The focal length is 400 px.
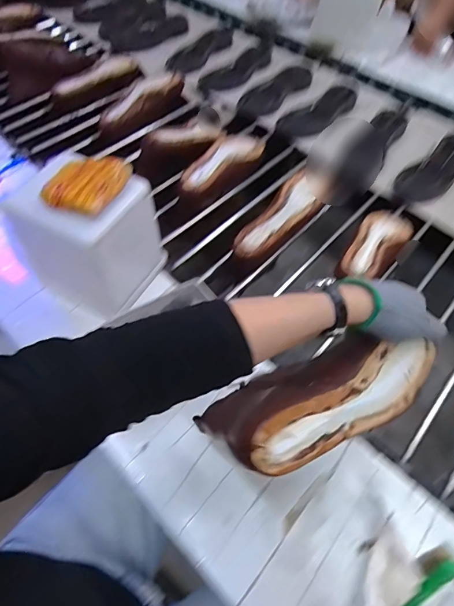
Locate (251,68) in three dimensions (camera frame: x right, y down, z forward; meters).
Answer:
(0.068, -0.647, 1.111)

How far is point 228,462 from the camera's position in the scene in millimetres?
488

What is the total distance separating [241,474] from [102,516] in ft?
0.675

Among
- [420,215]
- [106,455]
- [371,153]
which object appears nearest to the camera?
[106,455]

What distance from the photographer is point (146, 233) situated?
0.583 metres

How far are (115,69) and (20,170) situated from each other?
431mm

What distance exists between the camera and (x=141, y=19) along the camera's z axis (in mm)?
1335

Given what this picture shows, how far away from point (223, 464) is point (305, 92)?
3.127 feet

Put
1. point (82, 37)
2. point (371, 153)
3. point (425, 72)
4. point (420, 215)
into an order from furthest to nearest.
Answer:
point (82, 37) > point (425, 72) > point (371, 153) > point (420, 215)

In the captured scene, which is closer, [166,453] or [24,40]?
[166,453]

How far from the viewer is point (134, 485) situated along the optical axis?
47.8 cm

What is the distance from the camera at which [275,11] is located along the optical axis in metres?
1.289

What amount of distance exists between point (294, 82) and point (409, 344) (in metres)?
0.893

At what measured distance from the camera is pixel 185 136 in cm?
80.3

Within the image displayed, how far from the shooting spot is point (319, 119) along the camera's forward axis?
0.986 m

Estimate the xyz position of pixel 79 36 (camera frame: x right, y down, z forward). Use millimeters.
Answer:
(-479, -868, 1312)

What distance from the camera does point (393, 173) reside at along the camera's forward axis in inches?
34.54

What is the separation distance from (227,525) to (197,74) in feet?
3.615

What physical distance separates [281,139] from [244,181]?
178mm

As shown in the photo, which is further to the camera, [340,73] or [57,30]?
[57,30]

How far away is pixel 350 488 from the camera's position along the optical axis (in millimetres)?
475

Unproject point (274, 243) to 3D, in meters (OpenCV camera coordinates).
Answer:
(0.082, -0.102, 0.689)

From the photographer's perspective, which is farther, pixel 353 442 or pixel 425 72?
pixel 425 72
